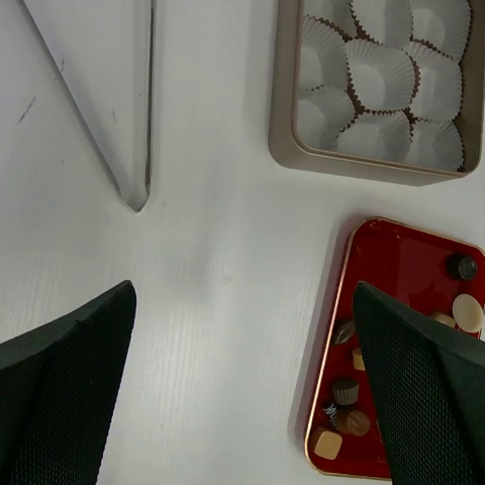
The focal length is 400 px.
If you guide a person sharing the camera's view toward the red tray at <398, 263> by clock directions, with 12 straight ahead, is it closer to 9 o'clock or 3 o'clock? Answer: 3 o'clock.
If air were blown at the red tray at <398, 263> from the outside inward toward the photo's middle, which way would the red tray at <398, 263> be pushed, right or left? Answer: Left.
